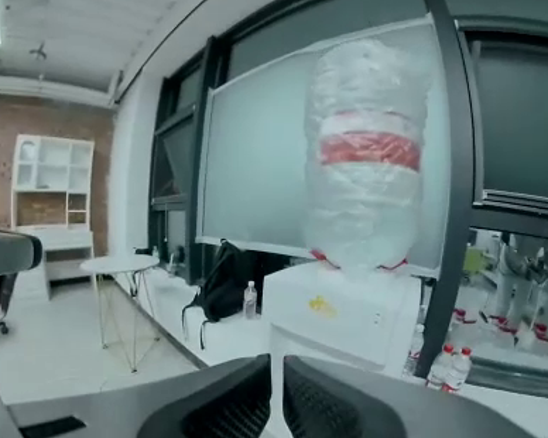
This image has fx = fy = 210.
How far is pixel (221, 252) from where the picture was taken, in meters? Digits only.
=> 1.39
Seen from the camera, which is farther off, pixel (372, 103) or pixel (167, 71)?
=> pixel (167, 71)
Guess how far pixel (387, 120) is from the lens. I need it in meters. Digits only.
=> 0.36
